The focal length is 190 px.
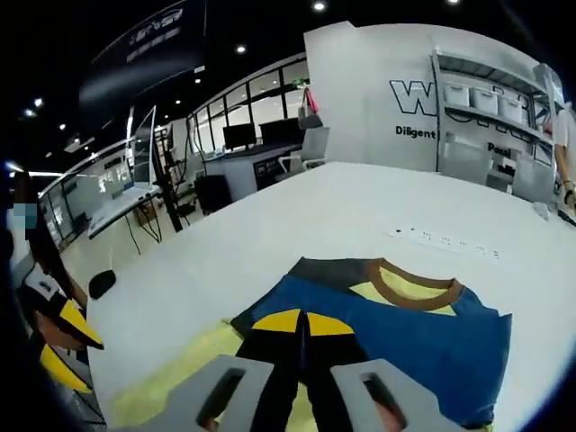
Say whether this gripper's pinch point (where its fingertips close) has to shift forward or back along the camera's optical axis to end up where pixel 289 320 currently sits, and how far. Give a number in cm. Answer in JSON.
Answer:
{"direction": "back", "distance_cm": 3.1}

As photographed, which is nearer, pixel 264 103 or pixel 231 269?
pixel 231 269

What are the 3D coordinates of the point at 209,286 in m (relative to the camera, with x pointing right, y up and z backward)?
(-0.100, -0.068, -0.187)

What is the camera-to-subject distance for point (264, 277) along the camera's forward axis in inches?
7.18

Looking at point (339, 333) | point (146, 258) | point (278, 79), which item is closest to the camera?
point (339, 333)

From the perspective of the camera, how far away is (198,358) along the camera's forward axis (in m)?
0.12

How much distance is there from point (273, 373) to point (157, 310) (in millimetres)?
215

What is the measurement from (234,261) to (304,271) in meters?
0.09

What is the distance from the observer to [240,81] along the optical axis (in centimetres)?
237.8

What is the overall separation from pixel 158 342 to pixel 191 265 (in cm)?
11.6

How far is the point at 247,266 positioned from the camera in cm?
19.9

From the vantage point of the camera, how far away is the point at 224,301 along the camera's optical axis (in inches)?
6.63

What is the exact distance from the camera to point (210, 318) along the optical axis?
0.16m

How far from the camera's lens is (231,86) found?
247.5 centimetres

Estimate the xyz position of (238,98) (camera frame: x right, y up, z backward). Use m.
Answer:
(-1.013, 2.146, -2.567)

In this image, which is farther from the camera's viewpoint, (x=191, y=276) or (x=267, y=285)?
(x=191, y=276)

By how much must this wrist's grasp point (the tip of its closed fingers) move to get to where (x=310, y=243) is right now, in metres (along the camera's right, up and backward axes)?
(0.001, 0.036, -0.080)

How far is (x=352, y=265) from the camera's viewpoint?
16.6 centimetres

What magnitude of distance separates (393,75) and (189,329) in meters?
2.07

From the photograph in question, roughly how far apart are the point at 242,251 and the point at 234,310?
7.8cm

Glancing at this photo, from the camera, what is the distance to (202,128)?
10.065 feet

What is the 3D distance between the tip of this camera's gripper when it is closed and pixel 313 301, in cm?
1.9

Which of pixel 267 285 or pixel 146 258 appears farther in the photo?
pixel 146 258

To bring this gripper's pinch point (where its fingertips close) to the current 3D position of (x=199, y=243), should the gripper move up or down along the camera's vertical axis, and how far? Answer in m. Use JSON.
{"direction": "up", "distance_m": 0.029}

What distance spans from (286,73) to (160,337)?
120.92 inches

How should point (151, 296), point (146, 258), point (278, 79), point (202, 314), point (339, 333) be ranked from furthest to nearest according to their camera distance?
point (278, 79) → point (146, 258) → point (151, 296) → point (202, 314) → point (339, 333)

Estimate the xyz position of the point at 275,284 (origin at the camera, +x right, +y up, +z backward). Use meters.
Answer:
(-0.022, -0.056, -0.172)
